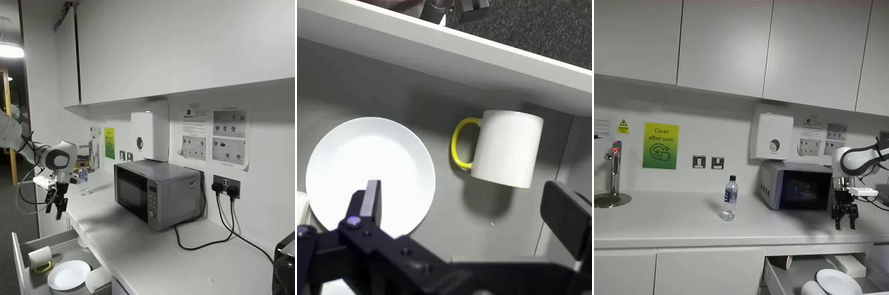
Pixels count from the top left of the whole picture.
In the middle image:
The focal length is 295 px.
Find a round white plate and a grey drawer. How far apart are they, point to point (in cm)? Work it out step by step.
Round white plate: pixel (371, 151), depth: about 44.7 cm
Grey drawer: pixel (303, 82), depth: about 43.6 cm
Difference across the image: about 14.3 cm
Depth difference = 44.7 - 43.6 = 1.1 cm
Distance = sqrt(difference across the image^2 + depth difference^2) = sqrt(14.3^2 + 1.1^2) = 14.3 cm
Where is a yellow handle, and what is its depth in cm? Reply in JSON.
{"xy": [454, 147], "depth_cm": 44.5}
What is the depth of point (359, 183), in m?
0.448
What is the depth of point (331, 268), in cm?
10.7
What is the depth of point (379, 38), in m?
0.344
